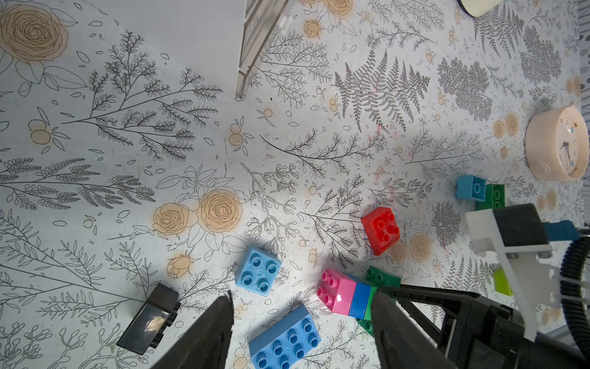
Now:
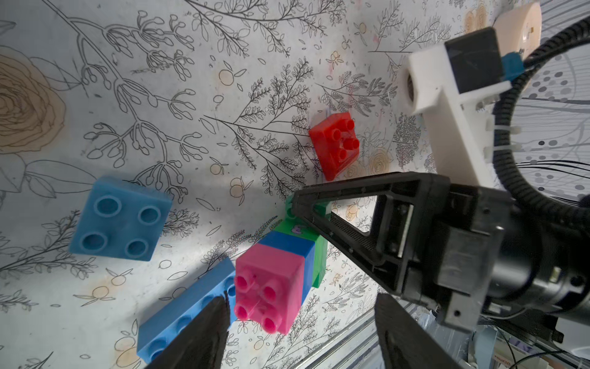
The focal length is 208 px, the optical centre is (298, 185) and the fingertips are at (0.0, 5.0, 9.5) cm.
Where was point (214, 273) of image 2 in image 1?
[294, 315]
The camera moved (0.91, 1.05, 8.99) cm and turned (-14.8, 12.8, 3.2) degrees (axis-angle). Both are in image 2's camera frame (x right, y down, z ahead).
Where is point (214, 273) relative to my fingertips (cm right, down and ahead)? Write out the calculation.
Match in image 1: (294, 315)
Lens distortion: small
Corrected for the turn = (294, 315) rotated by (14.8, -12.8, -3.2) degrees = (255, 253)
Shift in x = 255 - 214 = 41 px
Pixels from centre = 255 - 298 = -43 px
Depth = (focal length · move right - pixels from centre · move ahead) / shift = (208 · 0.91 - (-43) · 8.99) / 41 = (189.28 - (-386.57)) / 41 = 575.85 / 41 = 14.0 cm
Right of the camera ≈ -5.6 cm
Down from the camera ≈ 5.6 cm
From the fingertips = (right, down, depth) - fingertips = (-5.6, 5.6, 14.0) - (0.0, 5.0, 9.5) = (-5.6, 0.6, 4.5) cm
Between the fingers? no
